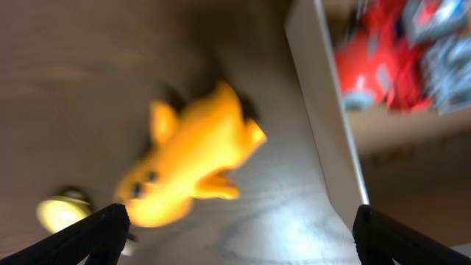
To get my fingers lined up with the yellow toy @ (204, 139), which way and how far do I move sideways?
left: 2.4 centimeters
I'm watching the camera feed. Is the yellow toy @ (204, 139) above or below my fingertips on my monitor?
above
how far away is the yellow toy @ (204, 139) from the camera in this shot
approx. 18.0 centimeters
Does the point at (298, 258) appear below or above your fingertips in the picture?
below
